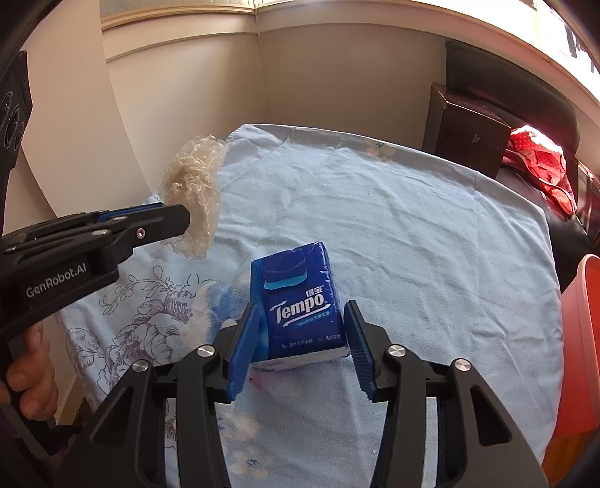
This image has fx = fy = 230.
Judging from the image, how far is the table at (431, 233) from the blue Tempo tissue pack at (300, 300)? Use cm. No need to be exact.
15 cm

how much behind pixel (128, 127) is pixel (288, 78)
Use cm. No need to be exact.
52 cm

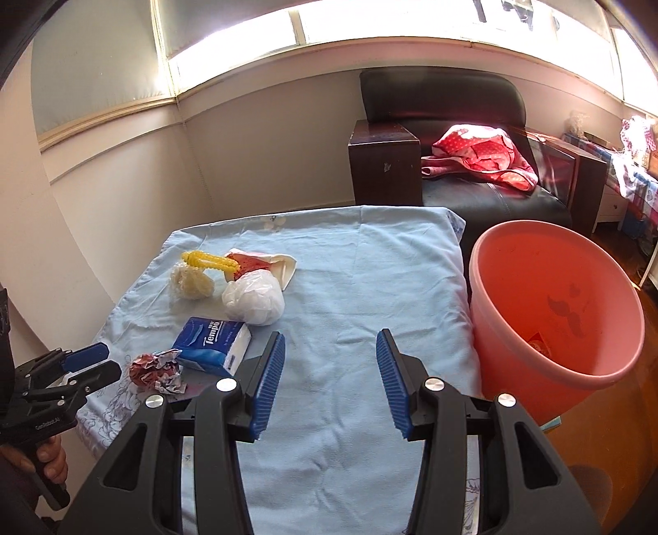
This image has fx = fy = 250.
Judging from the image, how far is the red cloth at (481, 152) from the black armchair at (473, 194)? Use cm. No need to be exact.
24 cm

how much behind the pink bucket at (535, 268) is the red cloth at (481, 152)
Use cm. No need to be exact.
47 cm

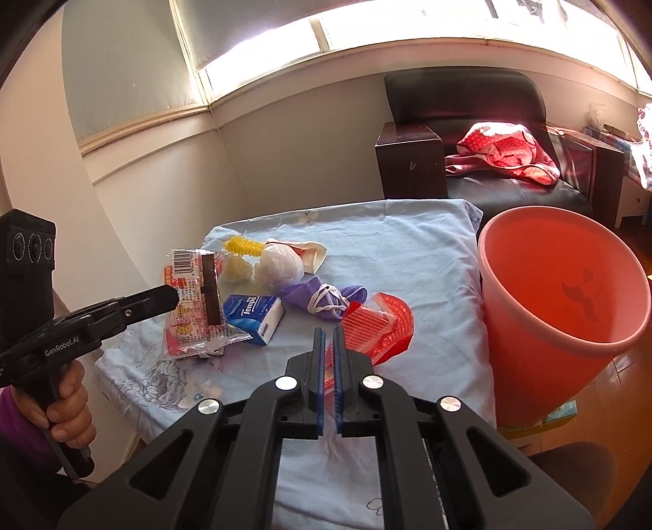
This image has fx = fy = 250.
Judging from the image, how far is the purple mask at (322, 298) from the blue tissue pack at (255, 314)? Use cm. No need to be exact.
7 cm

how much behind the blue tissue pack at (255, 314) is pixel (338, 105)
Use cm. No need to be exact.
86 cm

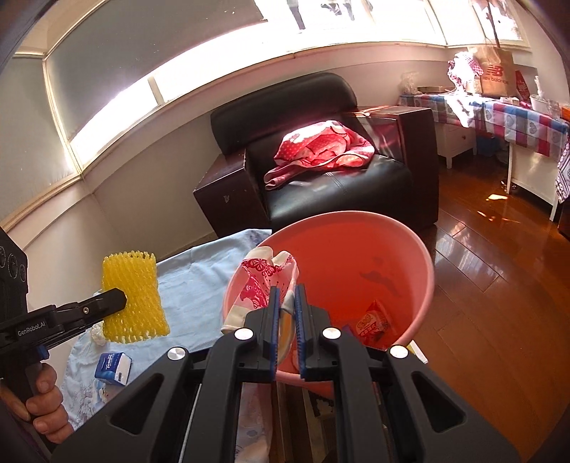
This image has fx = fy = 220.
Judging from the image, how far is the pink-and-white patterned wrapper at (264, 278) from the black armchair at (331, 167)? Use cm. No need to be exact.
77 cm

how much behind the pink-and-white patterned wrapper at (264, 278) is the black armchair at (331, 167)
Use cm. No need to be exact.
69 cm

